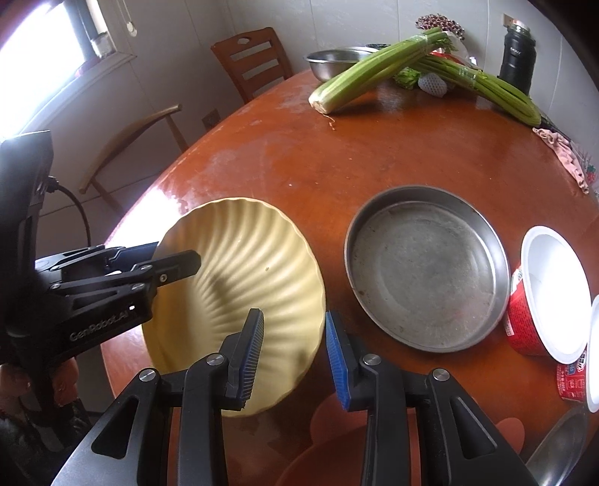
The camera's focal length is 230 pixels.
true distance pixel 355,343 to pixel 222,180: 24cm
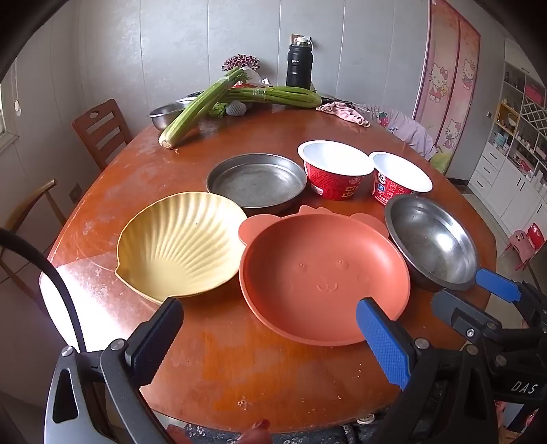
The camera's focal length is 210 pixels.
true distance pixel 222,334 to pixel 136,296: 10cm
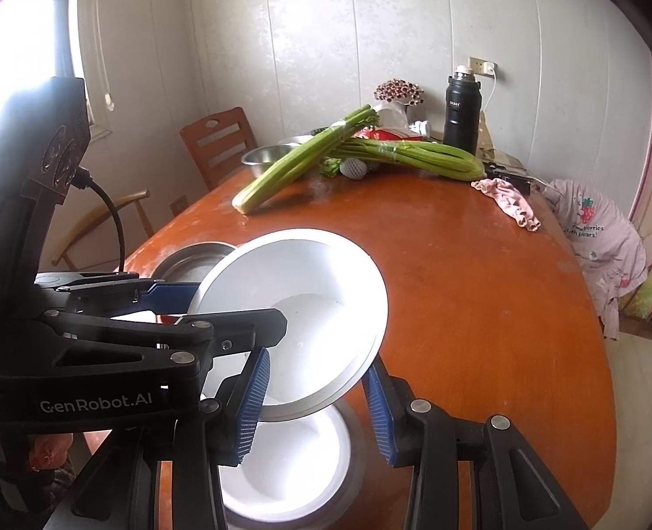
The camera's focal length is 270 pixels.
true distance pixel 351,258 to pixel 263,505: 17cm
